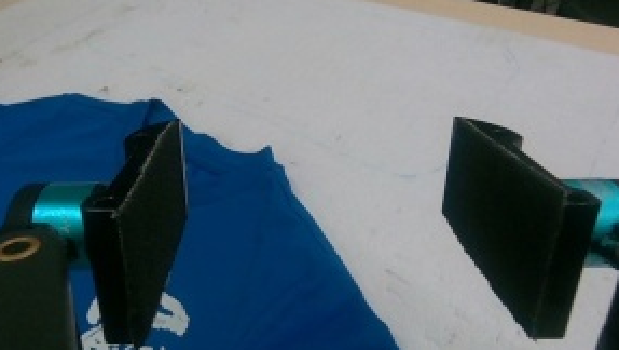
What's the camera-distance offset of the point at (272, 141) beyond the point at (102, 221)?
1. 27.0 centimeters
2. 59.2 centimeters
1.
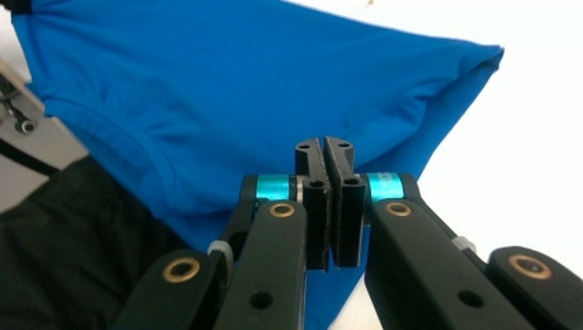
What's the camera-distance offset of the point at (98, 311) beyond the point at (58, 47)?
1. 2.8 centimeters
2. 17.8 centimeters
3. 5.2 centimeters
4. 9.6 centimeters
4.
